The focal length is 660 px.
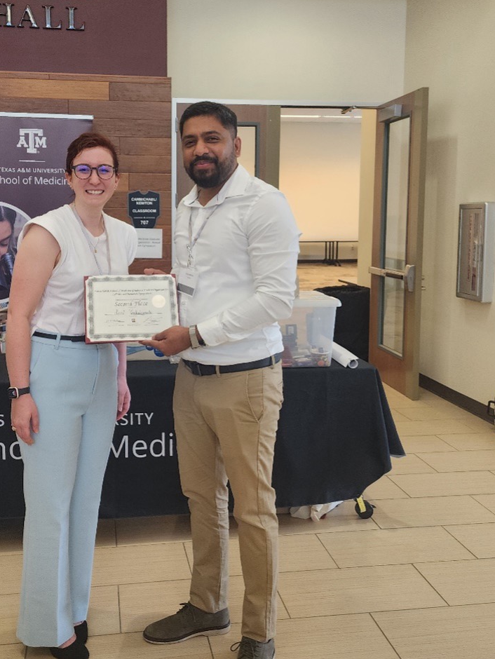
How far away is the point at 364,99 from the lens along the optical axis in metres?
5.96

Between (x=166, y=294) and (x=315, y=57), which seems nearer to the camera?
(x=166, y=294)

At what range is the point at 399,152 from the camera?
5.92 m

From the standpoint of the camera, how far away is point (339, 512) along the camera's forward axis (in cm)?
357

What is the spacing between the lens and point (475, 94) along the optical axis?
16.4ft

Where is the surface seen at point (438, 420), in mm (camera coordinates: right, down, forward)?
(1434, 676, 5130)

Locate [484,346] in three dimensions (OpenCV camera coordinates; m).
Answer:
(1.77, 0.12, 5.08)

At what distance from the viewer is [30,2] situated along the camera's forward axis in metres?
4.53

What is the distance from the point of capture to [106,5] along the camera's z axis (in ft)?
15.3

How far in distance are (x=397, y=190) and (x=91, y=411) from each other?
4.56 m

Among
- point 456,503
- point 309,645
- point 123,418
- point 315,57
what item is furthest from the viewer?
point 315,57

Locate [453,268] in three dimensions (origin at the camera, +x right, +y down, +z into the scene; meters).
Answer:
(1.66, -0.50, 5.39)

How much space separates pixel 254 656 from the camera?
2199 mm

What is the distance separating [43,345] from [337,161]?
1657 centimetres

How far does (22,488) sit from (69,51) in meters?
3.27

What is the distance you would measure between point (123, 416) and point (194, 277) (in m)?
0.73

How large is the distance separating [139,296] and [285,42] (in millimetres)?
4418

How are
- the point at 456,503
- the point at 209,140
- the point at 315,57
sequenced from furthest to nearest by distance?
the point at 315,57 → the point at 456,503 → the point at 209,140

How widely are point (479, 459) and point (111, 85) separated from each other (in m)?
3.62

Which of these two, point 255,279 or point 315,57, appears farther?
point 315,57

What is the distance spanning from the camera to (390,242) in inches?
243

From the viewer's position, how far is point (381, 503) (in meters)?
3.67

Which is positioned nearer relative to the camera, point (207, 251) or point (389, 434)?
point (207, 251)
